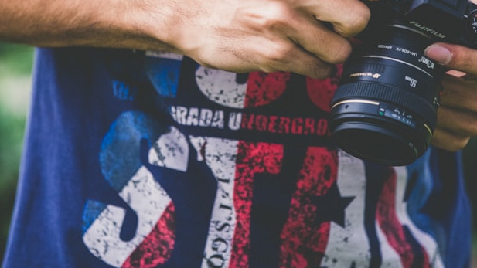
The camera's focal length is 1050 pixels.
The camera is separated from the focus ring at x=385, y=97 by 0.681 metres.
From the lens, the black camera at x=400, y=63 is about 0.692 metres away.
The surface at x=182, y=139 has a depth from the camera of 0.745 metres.
